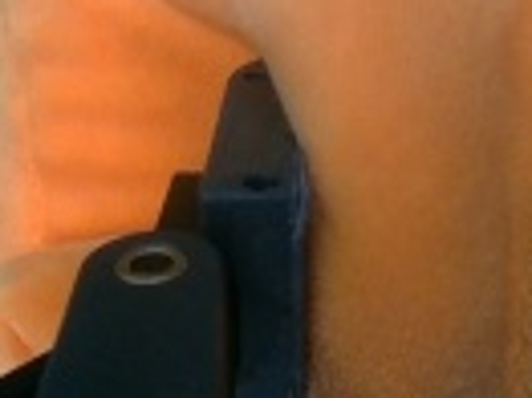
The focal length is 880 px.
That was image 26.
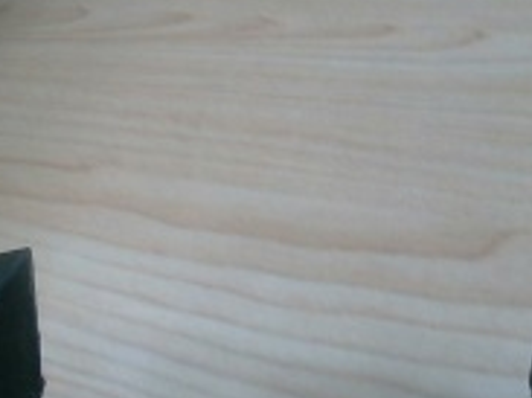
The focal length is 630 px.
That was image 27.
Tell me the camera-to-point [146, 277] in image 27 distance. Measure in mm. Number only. 178
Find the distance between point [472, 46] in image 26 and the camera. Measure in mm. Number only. 80
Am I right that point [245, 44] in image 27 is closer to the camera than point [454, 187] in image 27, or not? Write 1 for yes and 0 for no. 0
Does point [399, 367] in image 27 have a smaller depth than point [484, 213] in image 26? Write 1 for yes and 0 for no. 0
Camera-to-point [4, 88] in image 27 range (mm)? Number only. 250
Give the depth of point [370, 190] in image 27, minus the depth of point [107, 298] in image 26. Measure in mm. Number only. 124
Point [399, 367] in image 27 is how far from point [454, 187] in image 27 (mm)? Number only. 64
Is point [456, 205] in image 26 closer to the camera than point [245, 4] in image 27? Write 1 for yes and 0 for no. 1
